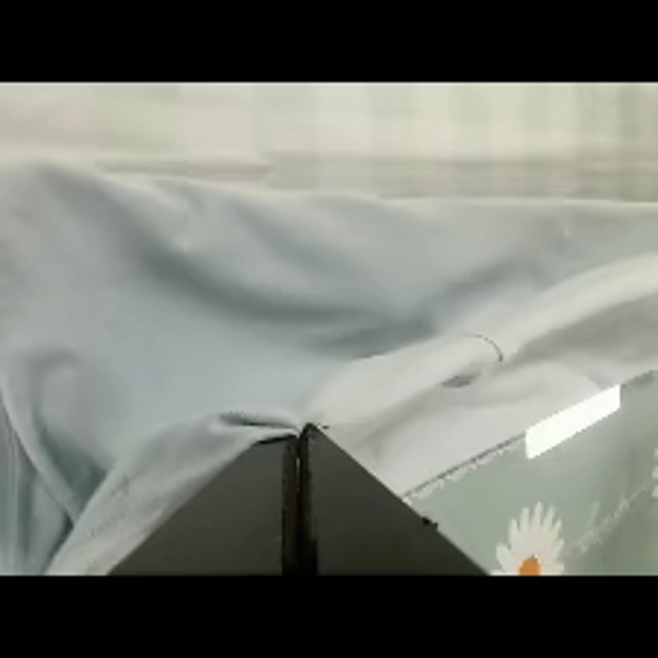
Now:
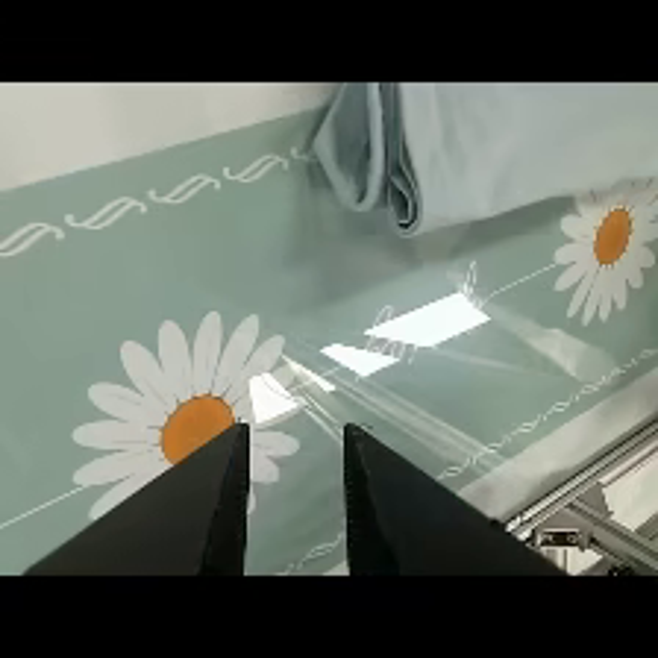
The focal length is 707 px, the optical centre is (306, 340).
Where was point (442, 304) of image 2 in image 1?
out of view
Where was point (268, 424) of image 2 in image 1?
out of view
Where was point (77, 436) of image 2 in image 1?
out of view
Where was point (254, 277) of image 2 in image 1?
out of view
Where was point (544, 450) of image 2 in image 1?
out of view
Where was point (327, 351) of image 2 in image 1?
out of view
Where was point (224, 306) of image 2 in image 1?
out of view
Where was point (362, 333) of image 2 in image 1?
out of view
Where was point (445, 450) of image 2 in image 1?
out of view
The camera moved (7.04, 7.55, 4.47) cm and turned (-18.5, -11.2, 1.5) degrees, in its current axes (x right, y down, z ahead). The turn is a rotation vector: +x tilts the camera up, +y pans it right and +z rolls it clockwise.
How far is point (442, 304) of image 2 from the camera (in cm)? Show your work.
In image 1: out of view, so can't triangulate
Depth: about 39.7 cm
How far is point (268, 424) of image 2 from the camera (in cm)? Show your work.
In image 1: out of view, so can't triangulate
Depth: about 35.4 cm
